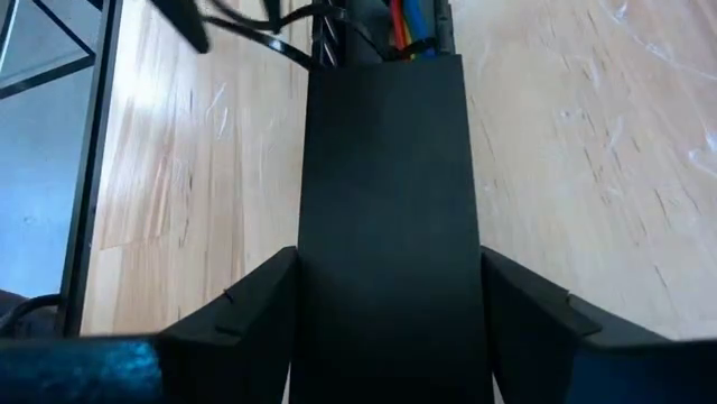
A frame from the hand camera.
Q: camera to the surface at (x=90, y=145) distance pls
I need it in centimeters. Digits only.
A: 23.3
Q: camera to the surface at (x=290, y=171) distance pls
I need it in centimeters. Digits only.
A: 17.6
Q: camera to the surface at (x=594, y=190) distance pls
I need it in centimeters. Digits only.
A: 13.1
Q: camera to the surface at (x=388, y=283) distance pls
I need it in centimeters. Digits only.
A: 8.7
Q: camera to the surface at (x=264, y=338) distance pls
I need it in centimeters. Digits only.
A: 6.6
Q: camera to the surface at (x=202, y=178) distance pls
I need it in centimeters. Digits only.
A: 19.3
Q: How far away from the viewer does the surface at (x=83, y=219) sit (centimeters)? Digits only.
A: 21.7
